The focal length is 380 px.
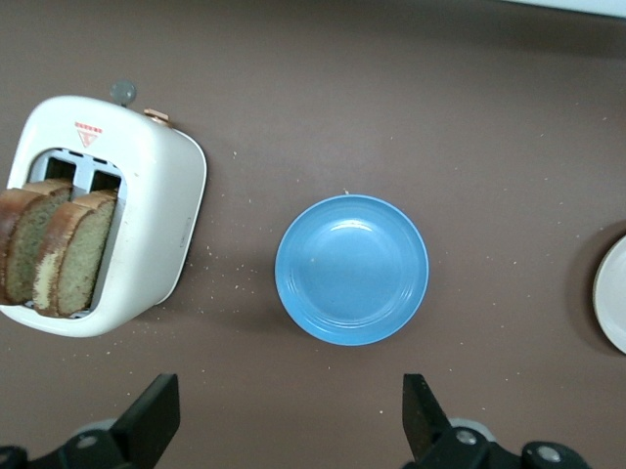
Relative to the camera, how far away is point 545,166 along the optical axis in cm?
51.1

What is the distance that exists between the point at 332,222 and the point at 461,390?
12.01 inches

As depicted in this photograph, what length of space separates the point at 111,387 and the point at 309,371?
27.5 cm

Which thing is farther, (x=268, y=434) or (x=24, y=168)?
(x=268, y=434)

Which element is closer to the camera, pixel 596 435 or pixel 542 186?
pixel 542 186

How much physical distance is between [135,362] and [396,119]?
1.586ft

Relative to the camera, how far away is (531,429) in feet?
1.797

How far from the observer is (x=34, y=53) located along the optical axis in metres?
0.474

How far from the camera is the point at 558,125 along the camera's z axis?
506 mm

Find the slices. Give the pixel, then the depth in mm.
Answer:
[60, 249], 280 mm

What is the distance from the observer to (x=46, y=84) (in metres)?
0.479

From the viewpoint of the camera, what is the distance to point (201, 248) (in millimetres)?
505

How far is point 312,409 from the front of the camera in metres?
0.533

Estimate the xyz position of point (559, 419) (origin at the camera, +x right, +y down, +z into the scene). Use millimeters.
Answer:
(355, 264, 548)

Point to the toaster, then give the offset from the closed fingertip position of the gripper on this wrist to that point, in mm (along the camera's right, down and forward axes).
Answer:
(162,210), offset (-139, -90, 204)

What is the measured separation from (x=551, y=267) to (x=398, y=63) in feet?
1.143

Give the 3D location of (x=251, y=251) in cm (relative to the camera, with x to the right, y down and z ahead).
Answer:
(-8.6, 1.7, 50.8)

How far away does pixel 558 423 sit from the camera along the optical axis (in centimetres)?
54.8
